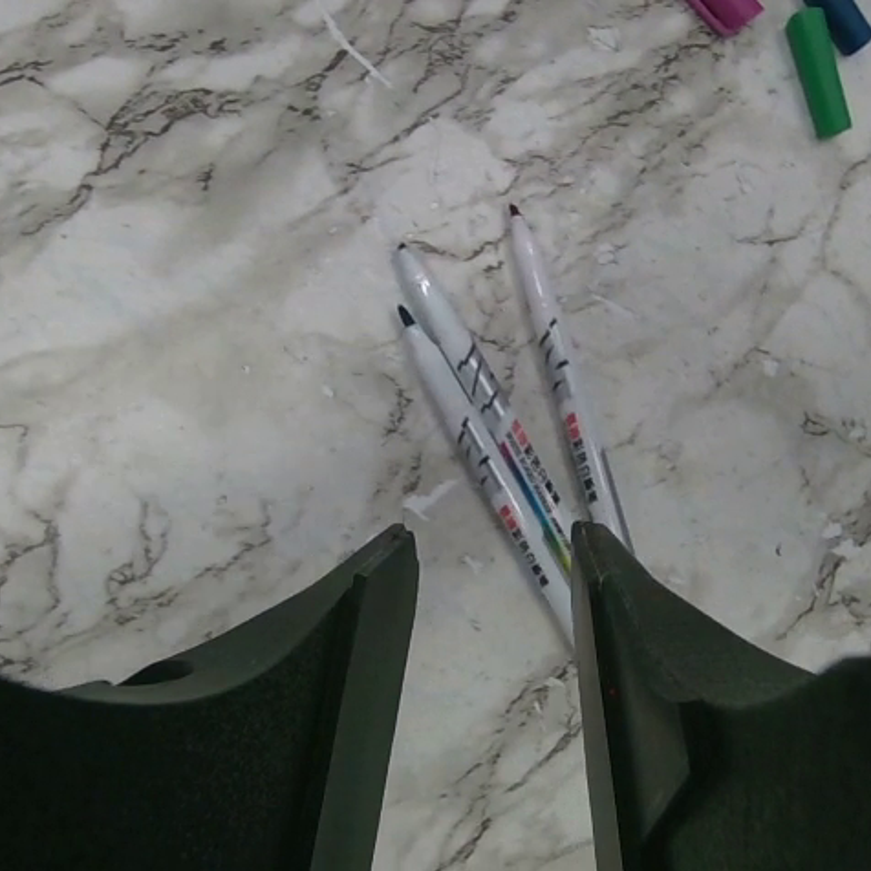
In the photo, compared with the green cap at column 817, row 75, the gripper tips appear lower.
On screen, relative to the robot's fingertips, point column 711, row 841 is lower.
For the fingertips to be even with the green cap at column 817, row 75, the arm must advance 172 millimetres.
